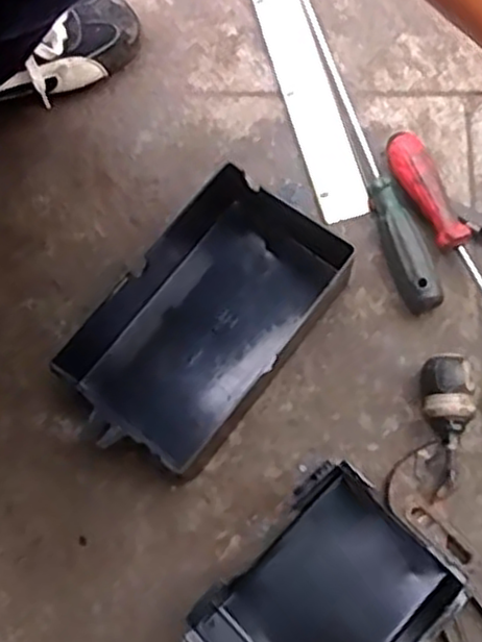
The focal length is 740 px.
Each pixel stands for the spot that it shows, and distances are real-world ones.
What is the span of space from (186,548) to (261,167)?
306 mm

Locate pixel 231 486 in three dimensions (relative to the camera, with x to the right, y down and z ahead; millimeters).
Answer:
(-7, 121, 555)

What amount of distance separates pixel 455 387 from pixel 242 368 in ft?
0.517

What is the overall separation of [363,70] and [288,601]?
434 mm

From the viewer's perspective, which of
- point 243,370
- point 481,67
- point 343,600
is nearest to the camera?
point 343,600

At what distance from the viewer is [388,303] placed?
1.910 ft

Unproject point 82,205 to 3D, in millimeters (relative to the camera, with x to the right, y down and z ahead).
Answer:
(-133, -97, 624)

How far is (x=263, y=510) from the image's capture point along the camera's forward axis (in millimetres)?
548

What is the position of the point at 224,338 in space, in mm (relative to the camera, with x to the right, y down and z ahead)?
(-12, 13, 581)

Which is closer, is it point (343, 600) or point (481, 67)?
point (343, 600)

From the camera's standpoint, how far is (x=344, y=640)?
0.509 metres

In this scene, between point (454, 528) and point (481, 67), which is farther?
point (481, 67)

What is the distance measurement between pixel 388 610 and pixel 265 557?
9.1 cm

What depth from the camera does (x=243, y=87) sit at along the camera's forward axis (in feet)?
2.098

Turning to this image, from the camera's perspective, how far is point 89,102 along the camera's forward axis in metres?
0.647

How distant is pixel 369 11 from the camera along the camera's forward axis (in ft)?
2.140

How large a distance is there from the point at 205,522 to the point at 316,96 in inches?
14.19

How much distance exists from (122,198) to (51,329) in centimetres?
12.4

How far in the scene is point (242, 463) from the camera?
560 millimetres

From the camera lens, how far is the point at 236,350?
57.6 cm

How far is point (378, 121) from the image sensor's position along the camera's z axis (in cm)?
62.4

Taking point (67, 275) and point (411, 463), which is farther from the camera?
point (67, 275)

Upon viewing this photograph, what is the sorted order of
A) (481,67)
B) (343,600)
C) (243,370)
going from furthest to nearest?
(481,67)
(243,370)
(343,600)
